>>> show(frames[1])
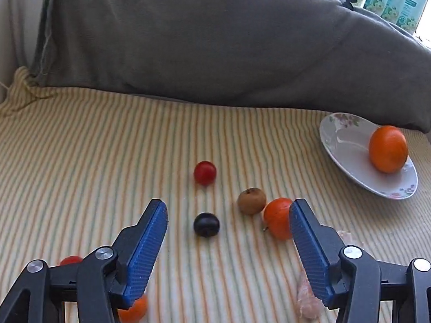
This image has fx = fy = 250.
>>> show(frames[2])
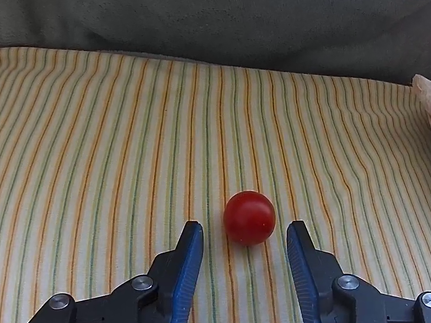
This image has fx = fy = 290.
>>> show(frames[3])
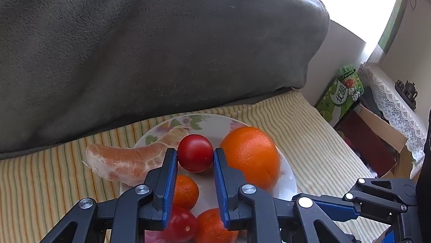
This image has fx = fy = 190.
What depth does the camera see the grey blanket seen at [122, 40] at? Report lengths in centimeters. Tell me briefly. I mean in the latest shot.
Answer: Approximately 14.6 centimetres.
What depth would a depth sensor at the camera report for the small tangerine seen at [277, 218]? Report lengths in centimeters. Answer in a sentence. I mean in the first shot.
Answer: The small tangerine seen at [277, 218] sits about 21.5 centimetres away.
